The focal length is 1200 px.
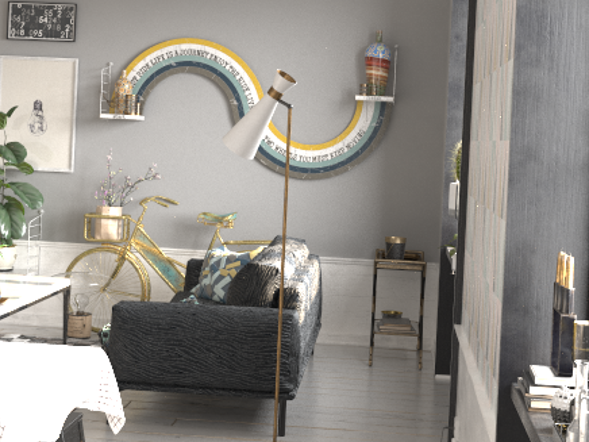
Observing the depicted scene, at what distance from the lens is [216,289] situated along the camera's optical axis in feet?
23.3

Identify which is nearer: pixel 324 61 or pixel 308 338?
pixel 308 338

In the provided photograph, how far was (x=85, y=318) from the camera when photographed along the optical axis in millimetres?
8011

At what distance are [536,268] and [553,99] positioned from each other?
446 mm

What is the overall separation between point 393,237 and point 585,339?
5.18 m

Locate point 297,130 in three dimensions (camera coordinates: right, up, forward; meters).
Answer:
(0.02, 0.63, 8.27)

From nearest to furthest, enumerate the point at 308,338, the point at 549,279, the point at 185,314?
the point at 549,279, the point at 185,314, the point at 308,338

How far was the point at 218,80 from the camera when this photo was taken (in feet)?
27.1

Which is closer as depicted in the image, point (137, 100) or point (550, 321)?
point (550, 321)

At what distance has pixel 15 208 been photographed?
26.9ft

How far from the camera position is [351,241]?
8.29 metres

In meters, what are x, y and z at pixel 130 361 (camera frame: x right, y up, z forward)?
(-0.77, -0.66, 5.68)

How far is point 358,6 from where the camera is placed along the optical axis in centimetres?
818

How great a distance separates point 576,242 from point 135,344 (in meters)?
2.96

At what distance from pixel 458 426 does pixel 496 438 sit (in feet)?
6.94

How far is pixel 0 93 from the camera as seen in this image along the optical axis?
27.6ft

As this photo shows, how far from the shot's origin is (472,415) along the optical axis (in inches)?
178

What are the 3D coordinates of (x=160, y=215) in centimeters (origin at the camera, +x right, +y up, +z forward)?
(-94, 4, 840)

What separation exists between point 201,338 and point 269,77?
3063 mm

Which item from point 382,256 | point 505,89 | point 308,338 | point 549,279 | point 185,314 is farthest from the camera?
point 382,256

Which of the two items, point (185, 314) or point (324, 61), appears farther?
point (324, 61)

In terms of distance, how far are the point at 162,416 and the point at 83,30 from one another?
341cm

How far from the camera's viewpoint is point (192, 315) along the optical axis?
5.67m
